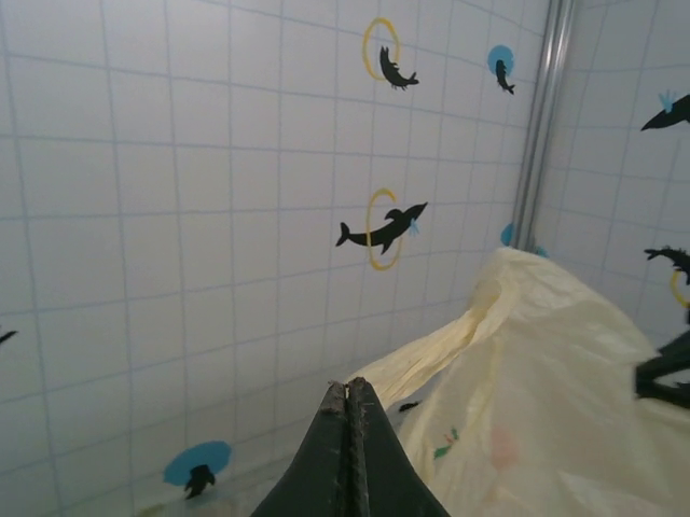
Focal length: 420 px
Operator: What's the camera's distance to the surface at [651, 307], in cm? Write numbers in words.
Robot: Sixty-eight centimetres.
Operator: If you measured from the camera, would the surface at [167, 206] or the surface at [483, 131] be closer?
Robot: The surface at [167, 206].
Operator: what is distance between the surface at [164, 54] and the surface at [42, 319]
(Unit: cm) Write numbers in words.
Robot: Twenty-nine centimetres.
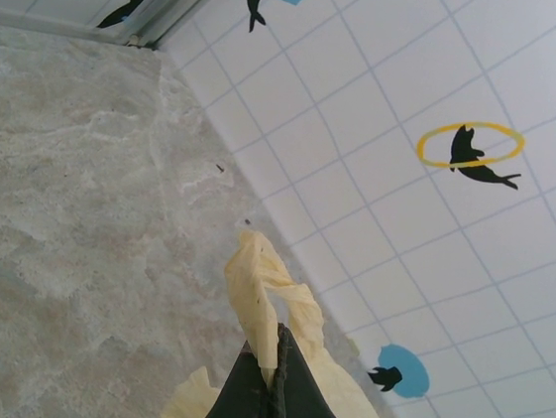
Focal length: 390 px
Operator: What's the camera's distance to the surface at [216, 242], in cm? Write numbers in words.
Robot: Thirty-seven centimetres.
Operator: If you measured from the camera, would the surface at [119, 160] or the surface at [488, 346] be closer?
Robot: The surface at [119, 160].
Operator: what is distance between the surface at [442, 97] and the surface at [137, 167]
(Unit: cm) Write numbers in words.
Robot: Thirty-four centimetres.
